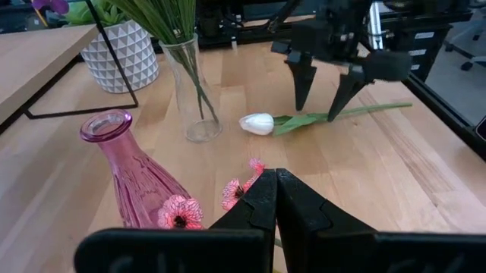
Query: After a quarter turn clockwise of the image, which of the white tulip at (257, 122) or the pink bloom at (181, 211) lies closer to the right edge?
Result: The white tulip
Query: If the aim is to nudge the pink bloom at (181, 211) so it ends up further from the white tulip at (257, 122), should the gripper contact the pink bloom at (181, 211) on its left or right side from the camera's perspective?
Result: Right
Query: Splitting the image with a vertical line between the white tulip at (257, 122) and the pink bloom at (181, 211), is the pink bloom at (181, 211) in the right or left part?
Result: Left
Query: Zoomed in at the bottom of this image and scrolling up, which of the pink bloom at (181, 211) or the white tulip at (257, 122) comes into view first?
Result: The pink bloom
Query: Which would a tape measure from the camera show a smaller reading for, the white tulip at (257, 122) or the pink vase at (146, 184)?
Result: The pink vase
